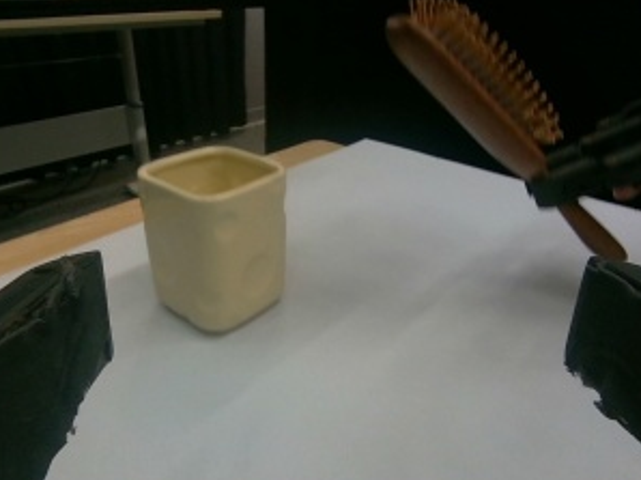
Reading the image from left to right, which do you come to first, the brown wooden hairbrush or the cream square cup? -> the cream square cup
To crop this photo so the cream square cup stays in but the brown wooden hairbrush is cut off, which side should I trim from, left or right? -> right
